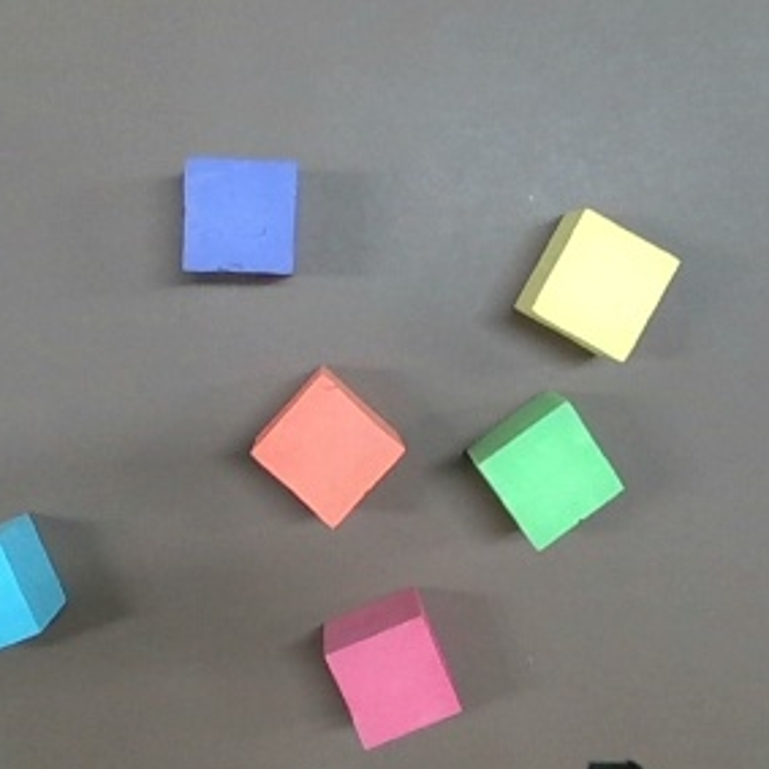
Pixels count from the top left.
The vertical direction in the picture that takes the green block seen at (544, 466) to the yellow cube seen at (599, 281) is up.
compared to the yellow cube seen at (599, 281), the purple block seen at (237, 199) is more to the left in this shot.
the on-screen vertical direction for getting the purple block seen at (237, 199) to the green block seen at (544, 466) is down
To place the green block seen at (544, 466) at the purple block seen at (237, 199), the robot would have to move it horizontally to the left in the image.
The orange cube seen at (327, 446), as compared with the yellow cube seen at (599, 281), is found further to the left in the image.
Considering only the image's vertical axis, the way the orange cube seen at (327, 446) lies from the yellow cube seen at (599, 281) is down.
